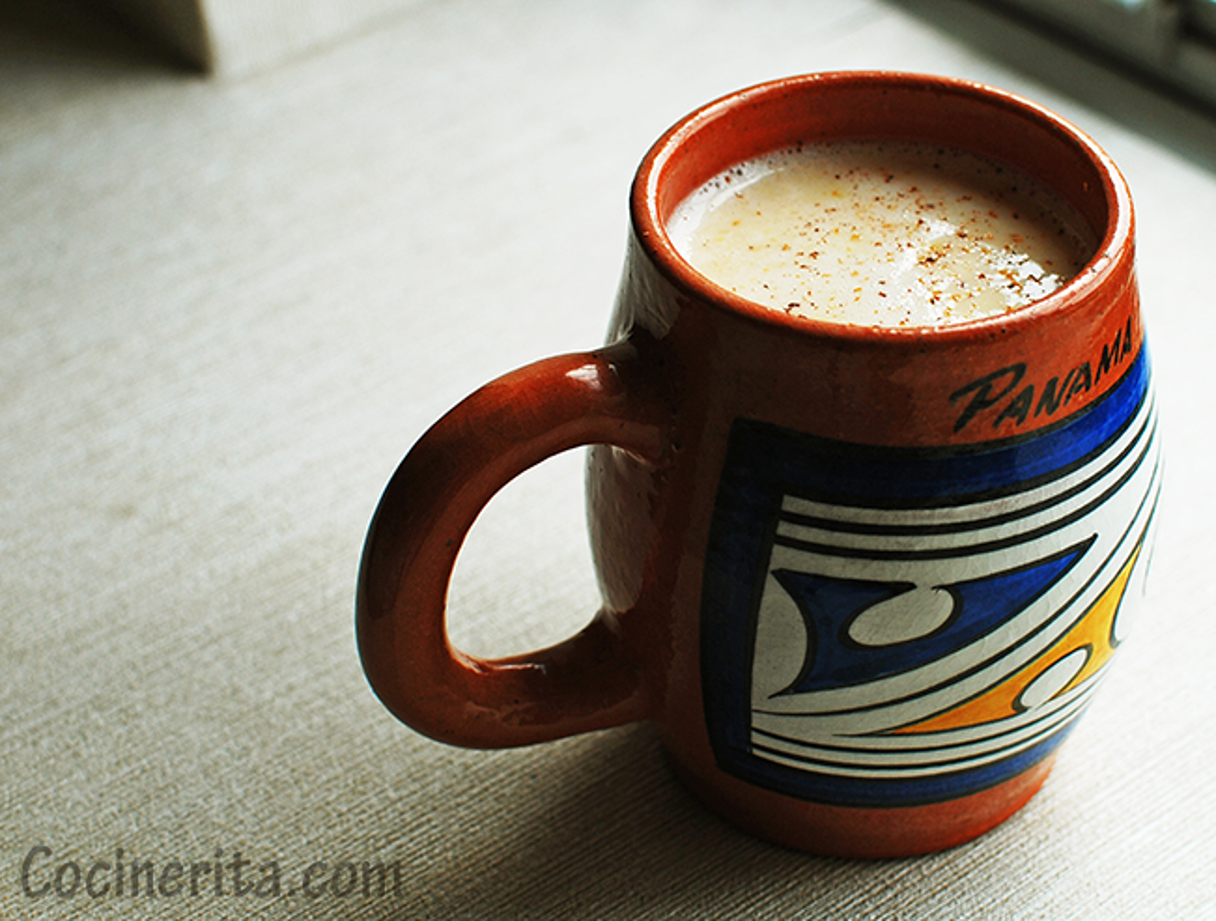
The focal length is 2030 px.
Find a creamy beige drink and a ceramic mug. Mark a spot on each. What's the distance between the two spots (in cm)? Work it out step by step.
Creamy beige drink: pixel (880, 232), depth ≈ 34.6 cm
Ceramic mug: pixel (811, 510), depth ≈ 31.6 cm
Gap in the image plane ≈ 4.9 cm
Depth gap = 34.6 − 31.6 = 3.0 cm
Straight-line distance = √(gap in the image plane² + depth gap²) = √(4.9² + 3.0²) = 5.7 cm
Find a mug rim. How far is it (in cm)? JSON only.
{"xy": [876, 333], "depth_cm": 30.2}
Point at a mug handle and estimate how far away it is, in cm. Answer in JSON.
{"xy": [441, 531], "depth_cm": 32.2}
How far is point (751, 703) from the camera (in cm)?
34.1
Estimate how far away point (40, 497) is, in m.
0.460
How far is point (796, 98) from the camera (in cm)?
35.8
